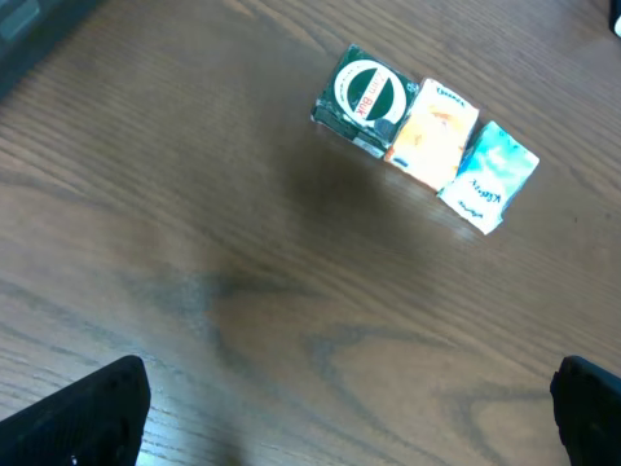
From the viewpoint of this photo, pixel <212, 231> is 28 cm away.
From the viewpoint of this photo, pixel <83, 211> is 27 cm away.
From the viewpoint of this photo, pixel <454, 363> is 30 cm away.
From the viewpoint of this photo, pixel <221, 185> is 29 cm away.
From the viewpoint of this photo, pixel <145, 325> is 26 cm away.
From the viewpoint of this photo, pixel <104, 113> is 29 cm away.
